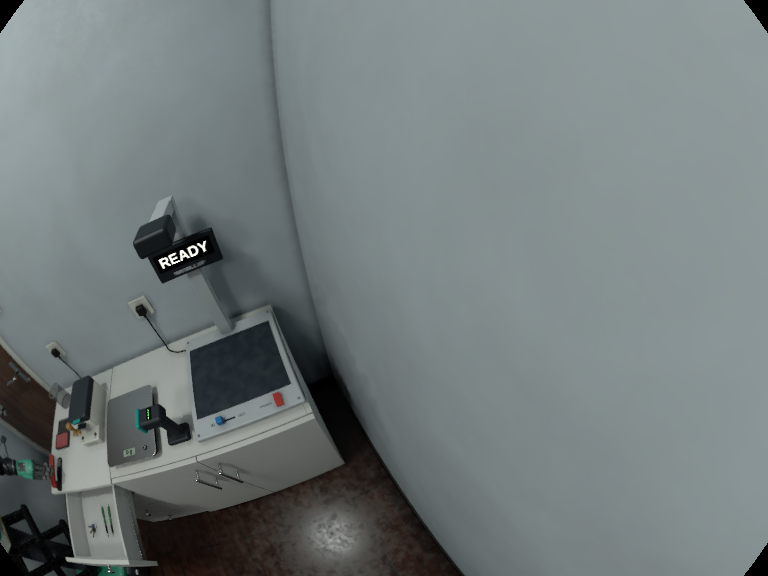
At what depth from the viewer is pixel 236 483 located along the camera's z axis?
2.609 ft

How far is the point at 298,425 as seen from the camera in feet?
2.33

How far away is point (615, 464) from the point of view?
0.12m

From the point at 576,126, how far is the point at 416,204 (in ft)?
0.56

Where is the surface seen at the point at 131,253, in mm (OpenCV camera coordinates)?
(-814, -111, 629)

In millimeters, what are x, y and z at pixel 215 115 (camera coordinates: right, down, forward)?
(-464, -475, 563)

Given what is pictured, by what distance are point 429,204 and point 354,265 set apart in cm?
27.1

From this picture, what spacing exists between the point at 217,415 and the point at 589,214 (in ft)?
3.07

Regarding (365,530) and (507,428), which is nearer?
(507,428)

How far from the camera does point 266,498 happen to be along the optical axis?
1.09m

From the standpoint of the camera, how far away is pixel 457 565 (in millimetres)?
785

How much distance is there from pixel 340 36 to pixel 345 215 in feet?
0.91

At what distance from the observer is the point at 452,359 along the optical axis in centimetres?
29.6

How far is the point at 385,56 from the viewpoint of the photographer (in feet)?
0.65

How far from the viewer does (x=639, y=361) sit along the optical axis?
0.10 m

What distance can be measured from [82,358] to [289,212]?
1.14m

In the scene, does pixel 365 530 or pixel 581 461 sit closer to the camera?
pixel 581 461

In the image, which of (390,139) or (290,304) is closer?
(390,139)

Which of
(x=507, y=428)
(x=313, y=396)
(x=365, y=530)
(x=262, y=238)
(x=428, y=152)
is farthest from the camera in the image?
(x=313, y=396)

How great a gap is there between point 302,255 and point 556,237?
974mm

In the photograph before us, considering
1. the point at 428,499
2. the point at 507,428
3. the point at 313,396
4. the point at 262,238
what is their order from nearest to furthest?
1. the point at 507,428
2. the point at 428,499
3. the point at 262,238
4. the point at 313,396

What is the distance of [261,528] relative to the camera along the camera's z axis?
0.96 m

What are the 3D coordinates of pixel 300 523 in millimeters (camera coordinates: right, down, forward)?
(-426, 1200, 1011)
